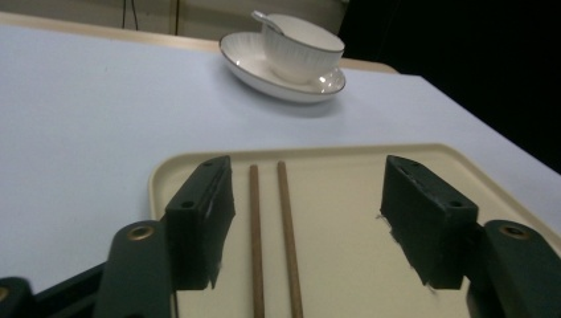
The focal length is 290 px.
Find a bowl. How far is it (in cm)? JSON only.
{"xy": [302, 49], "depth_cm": 34.4}
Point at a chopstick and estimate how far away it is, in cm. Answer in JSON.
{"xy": [281, 167], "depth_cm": 26.1}
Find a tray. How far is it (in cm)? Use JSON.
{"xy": [359, 280], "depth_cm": 20.3}
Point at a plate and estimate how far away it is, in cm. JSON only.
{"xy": [240, 43], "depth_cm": 42.6}
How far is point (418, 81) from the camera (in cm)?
61.3
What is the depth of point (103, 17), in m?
1.259
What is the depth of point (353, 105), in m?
0.428
